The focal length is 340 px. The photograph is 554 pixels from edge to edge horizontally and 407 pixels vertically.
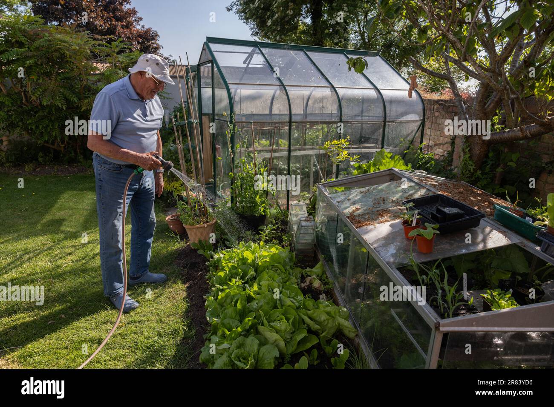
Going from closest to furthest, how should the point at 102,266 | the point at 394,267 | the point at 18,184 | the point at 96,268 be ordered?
the point at 394,267 → the point at 102,266 → the point at 96,268 → the point at 18,184

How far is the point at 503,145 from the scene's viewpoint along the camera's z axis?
14.3 ft

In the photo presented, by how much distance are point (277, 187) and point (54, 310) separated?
3089 millimetres

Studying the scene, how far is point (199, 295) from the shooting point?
3561 mm

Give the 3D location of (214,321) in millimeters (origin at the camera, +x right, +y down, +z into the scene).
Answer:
(-480, 917, 2664)

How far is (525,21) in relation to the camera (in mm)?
2182

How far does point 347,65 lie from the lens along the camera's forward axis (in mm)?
6117

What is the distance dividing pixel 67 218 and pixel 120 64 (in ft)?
13.9

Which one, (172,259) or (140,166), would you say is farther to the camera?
(172,259)

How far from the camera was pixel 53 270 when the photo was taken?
4008 mm

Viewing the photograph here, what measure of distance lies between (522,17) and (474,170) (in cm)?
243

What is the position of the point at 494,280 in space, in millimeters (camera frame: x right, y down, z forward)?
(1494, 526, 2359)

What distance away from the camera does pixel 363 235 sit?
2.60 metres

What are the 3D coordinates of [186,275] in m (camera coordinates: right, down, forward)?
(-1.05, 0.84, 3.98)

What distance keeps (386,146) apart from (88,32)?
7.21 m

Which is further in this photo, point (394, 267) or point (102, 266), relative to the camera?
point (102, 266)

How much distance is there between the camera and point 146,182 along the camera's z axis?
3428 millimetres

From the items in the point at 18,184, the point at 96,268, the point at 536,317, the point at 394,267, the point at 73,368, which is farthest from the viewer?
the point at 18,184

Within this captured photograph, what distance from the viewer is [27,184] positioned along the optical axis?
7.07 meters

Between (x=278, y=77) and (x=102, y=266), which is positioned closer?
(x=102, y=266)

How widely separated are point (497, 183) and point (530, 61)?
6.02 ft

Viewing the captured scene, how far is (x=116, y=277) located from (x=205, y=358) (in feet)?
4.44

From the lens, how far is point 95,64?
7.80 meters
